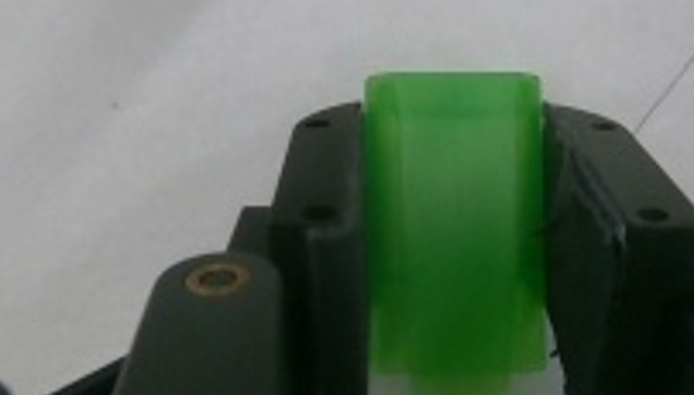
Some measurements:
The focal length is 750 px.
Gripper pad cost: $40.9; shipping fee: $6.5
What's the z-distance of the surface at 396,355 from the camera, in m?
0.088
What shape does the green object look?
Rectangular with rounded corners
distance from camera to the spot at 455,345, in m?
0.087
Is the distance from the camera to the surface at 108,224 greater than the distance to the surface at 596,214?
yes
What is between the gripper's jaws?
A green object with a paler part at its lower end is between the dark jaws.
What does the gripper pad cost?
The gripper pad costs $40.9.
Taking depth into account, what's the distance between the spot at 455,345 and the surface at 108,224, in m?
0.060
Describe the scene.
A dark gripper holds a bright green, slightly translucent-looking object between its two jaws. Behind it is a plain, pale surface with a thin dark line at the right.
